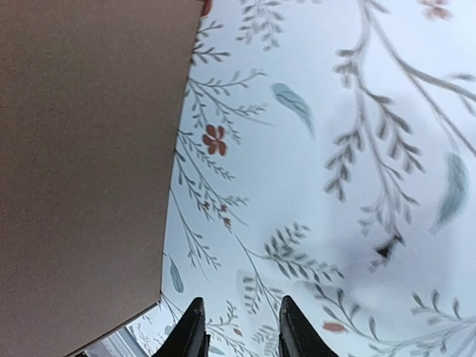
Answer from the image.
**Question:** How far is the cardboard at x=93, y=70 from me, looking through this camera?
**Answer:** Around 70 millimetres.

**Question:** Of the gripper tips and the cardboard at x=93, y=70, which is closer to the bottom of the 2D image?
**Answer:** The gripper tips are nearer the bottom of the 2D image than the cardboard at x=93, y=70.

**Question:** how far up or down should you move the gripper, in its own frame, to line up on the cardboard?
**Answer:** Just 90 millimetres up.

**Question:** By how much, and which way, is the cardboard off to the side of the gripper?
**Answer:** It's 50 millimetres left.

